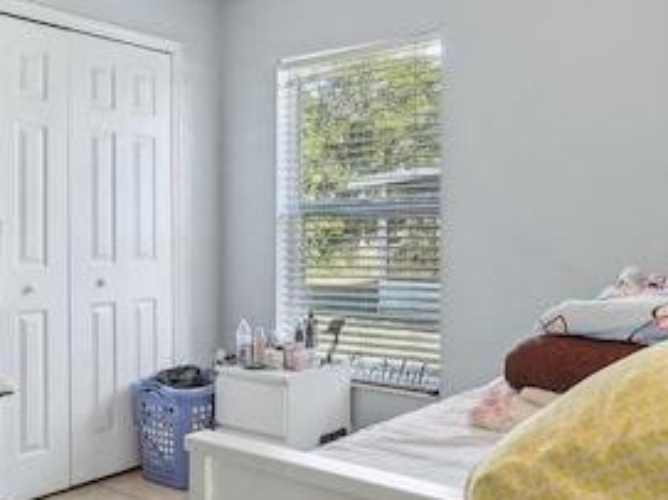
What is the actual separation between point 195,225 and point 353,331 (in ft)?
3.48

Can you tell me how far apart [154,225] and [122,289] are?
1.24ft

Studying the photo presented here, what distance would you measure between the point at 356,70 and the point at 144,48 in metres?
1.08

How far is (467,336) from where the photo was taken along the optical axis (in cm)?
322

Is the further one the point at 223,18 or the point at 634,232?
the point at 223,18

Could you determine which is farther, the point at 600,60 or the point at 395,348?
the point at 395,348

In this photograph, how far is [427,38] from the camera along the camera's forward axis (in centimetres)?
335

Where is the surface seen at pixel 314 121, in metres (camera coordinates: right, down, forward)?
(-0.11, -0.68, 3.79)

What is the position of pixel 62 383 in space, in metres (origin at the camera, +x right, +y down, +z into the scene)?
(-1.25, 0.61, 3.27)

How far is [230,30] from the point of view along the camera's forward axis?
13.3ft

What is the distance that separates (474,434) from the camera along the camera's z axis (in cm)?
179

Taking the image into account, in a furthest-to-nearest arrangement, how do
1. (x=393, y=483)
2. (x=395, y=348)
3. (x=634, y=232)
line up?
(x=395, y=348) → (x=634, y=232) → (x=393, y=483)

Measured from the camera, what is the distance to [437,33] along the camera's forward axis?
10.8 ft

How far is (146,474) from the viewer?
11.4 ft

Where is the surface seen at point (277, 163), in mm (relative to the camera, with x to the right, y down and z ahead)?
(-313, -467, 3879)

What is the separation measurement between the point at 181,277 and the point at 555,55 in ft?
7.04

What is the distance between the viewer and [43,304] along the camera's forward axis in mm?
3181

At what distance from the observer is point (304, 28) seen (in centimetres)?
375

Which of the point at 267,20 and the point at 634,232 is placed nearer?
the point at 634,232

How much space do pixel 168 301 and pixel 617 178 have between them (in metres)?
2.25

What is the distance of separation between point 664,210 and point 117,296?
8.08 ft

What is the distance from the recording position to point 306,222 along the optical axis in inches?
151

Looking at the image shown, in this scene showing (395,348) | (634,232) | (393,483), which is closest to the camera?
(393,483)
